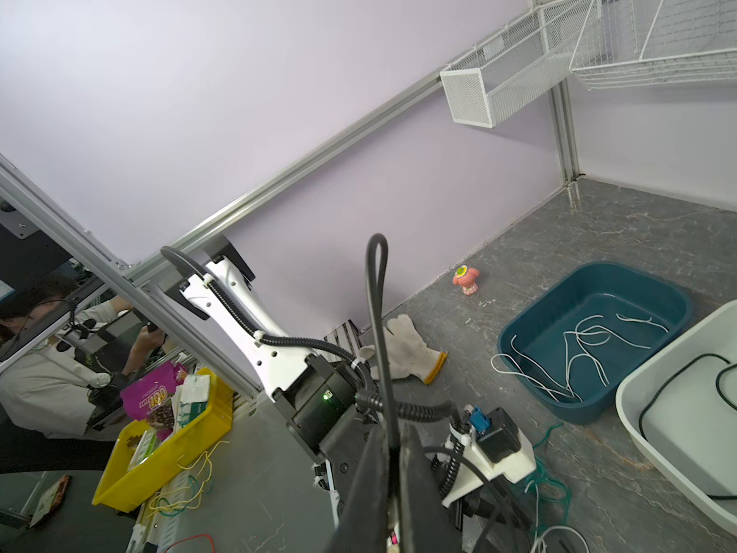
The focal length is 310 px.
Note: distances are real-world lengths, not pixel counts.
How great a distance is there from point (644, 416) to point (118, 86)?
914 mm

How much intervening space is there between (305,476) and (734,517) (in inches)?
22.22

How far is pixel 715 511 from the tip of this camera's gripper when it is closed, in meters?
0.378

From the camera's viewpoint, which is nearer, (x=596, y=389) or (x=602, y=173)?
(x=596, y=389)

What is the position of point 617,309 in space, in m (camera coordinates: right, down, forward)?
(0.414, 0.051, 0.485)

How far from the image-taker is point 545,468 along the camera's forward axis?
0.402m

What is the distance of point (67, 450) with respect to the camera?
1.187 m

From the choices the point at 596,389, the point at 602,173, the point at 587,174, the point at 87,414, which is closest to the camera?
the point at 596,389

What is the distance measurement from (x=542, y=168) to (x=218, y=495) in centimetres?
105.1

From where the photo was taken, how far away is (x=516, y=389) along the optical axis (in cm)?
49.2

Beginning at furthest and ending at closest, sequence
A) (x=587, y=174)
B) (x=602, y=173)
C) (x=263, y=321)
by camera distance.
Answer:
(x=587, y=174), (x=602, y=173), (x=263, y=321)

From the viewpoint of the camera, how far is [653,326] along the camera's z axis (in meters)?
0.438

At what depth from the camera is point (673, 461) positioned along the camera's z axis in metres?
0.335

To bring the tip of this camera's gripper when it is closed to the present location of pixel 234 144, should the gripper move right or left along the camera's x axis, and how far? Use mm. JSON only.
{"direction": "left", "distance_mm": 262}

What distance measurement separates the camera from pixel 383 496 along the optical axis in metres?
0.068

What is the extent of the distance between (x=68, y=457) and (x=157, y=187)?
114.3 centimetres

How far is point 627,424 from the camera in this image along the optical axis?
1.091ft

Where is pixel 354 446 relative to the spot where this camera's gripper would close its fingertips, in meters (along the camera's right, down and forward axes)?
(-0.017, 0.082, 0.163)

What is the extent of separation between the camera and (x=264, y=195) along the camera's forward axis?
25.12 inches

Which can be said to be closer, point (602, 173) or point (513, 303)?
point (513, 303)

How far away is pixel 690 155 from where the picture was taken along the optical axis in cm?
54.2

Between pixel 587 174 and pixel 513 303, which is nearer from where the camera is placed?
pixel 513 303

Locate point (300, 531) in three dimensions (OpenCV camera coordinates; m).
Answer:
(-0.107, 0.384, 0.523)

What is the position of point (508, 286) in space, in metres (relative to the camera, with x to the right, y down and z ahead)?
(0.304, 0.020, 0.648)

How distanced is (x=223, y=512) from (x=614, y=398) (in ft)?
2.279

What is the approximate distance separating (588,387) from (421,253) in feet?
1.542

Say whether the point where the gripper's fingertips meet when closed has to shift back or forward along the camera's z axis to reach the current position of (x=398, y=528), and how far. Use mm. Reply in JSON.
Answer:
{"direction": "back", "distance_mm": 34}
